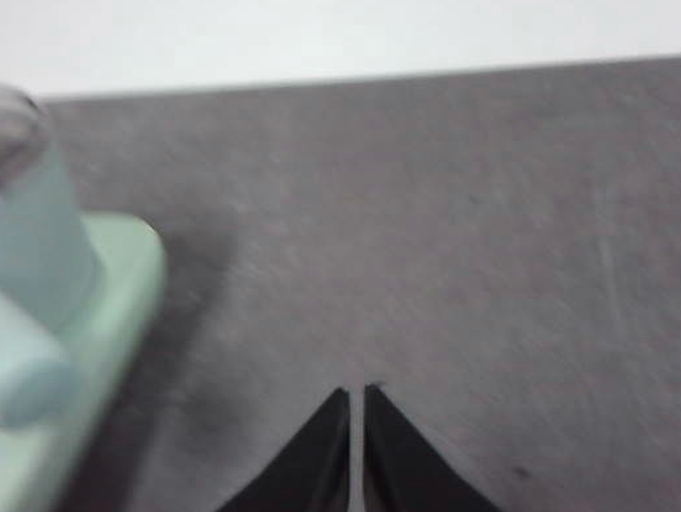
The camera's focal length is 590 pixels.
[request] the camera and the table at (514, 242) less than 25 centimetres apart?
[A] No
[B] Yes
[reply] [A]
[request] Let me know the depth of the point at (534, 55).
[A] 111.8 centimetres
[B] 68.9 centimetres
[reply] [B]
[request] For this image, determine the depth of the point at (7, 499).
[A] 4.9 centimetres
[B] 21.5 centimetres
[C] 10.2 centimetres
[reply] [B]
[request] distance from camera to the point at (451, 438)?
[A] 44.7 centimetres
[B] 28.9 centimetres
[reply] [B]
